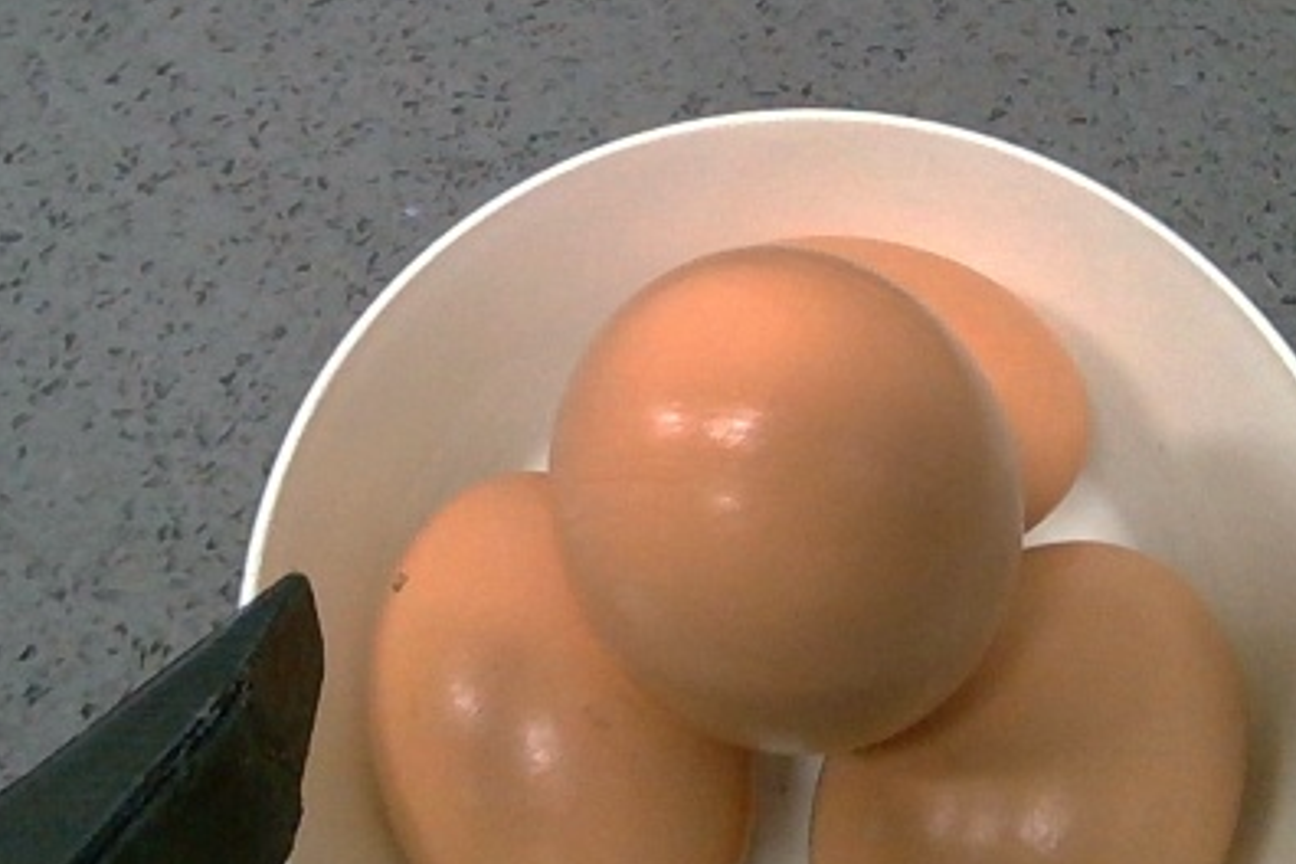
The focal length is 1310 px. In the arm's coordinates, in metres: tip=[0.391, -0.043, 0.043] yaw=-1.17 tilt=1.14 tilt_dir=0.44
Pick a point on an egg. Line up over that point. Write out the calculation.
Egg: pixel (1016, 859)
Spot straight below the gripper: (823, 650)
Offset right in the image ≈ 0.018 m
Offset up in the image ≈ -0.010 m
Image right, in the arm's axes = (cos(yaw), sin(yaw)) = (cos(-1.17), sin(-1.17)) = (0.390, -0.921)
Image up, in the arm's axes = (-sin(yaw), cos(yaw)) = (0.921, 0.390)
Move = offset right × image right + offset up × image up = 0.018 × (0.390, -0.921) + (-0.010) × (0.921, 0.390) = (-0.002, -0.020) m
Goal = tip + move = (0.391, -0.043) + (-0.002, -0.020) = (0.389, -0.063) m
Length of the move = √((-0.002)² + (-0.020)²) = 0.02010 m
Lined up before moving (within 0.02 m)? 0.02010 ≥ 0.02, so no
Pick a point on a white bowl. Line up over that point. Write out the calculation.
White bowl: pixel (1225, 469)
Spot straight below the gripper: (823, 650)
Offset right in the image ≈ 0.046 m
Offset up in the image ≈ 0.032 m
Image right, in the arm's axes = (cos(yaw), sin(yaw)) = (cos(-1.17), sin(-1.17)) = (0.390, -0.921)
Image up, in the arm's axes = (-sin(yaw), cos(yaw)) = (0.921, 0.390)
Move = offset right × image right + offset up × image up = 0.046 × (0.390, -0.921) + 0.032 × (0.921, 0.390) = (0.047, -0.030) m
Goal = tip + move = (0.391, -0.043) + (0.047, -0.030) = (0.438, -0.073) m
Length of the move = √(0.047² + (-0.030)²) = 0.056 m
Lined up before moving (within 0.02 m)? 0.056 ≥ 0.02, so no
